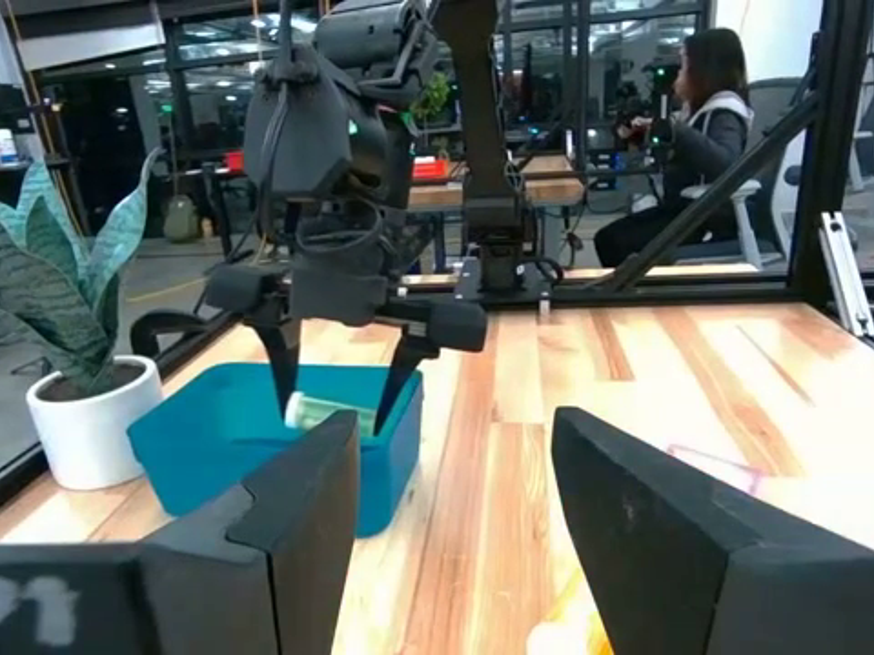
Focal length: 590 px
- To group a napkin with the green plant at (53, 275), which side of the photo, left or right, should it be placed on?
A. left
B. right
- A.
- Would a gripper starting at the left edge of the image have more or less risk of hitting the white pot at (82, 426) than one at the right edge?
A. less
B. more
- B.
